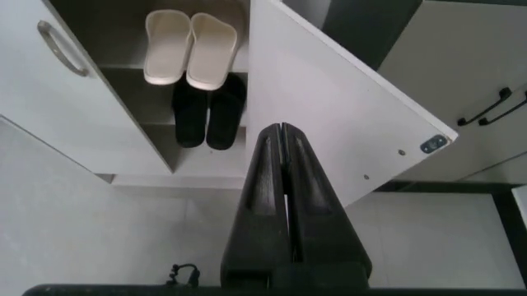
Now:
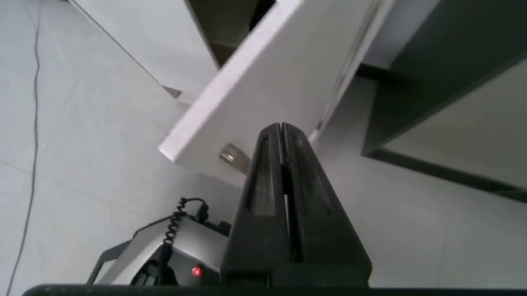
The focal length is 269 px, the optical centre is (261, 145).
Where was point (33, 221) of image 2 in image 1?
out of view
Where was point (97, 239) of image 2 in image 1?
out of view
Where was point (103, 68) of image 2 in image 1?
[20, 170]
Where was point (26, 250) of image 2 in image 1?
out of view
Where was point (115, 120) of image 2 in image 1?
[40, 221]
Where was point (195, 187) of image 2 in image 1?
[144, 268]
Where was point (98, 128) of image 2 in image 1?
[18, 236]
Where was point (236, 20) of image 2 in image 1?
[159, 103]
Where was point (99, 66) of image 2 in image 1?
[14, 168]
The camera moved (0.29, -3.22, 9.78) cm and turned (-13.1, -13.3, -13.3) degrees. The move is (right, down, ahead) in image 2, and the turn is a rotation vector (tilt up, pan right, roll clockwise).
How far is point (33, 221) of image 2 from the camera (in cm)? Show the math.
In image 1: out of view, so can't triangulate
Depth by eye: about 115.1 cm
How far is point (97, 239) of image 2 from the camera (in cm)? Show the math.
In image 1: out of view, so can't triangulate
Depth by eye: about 110.0 cm
